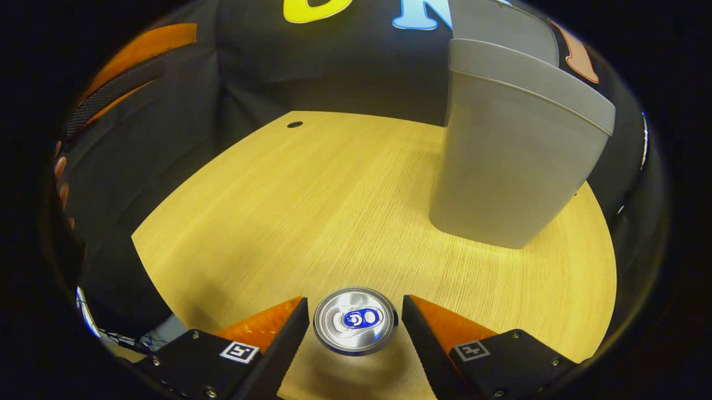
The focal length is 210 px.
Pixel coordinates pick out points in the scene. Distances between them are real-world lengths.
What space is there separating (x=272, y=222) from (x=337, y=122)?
1.349 ft

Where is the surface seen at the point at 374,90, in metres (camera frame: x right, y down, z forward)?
(0.053, -0.371, 0.529)

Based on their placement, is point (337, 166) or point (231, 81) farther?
point (231, 81)

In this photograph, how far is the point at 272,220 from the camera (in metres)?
0.303

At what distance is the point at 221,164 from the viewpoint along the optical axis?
0.443 metres

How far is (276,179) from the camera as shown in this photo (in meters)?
0.378

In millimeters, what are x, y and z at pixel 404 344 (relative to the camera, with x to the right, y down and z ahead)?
(52, 171, 162)

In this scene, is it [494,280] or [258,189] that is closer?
[494,280]

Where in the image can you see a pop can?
[356,320]

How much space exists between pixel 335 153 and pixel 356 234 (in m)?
0.233

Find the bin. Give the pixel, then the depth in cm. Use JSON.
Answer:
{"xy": [507, 162], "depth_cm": 16.0}

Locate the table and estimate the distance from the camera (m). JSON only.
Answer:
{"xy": [301, 200], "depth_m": 0.334}

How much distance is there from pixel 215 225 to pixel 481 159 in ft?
1.330

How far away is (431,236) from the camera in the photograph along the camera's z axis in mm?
269

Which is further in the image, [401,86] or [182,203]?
[401,86]

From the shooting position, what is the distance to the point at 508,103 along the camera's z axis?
11.9cm

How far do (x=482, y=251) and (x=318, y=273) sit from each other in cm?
22.9

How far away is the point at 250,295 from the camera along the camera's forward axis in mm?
211

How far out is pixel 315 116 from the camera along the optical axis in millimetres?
621

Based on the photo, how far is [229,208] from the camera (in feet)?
1.077
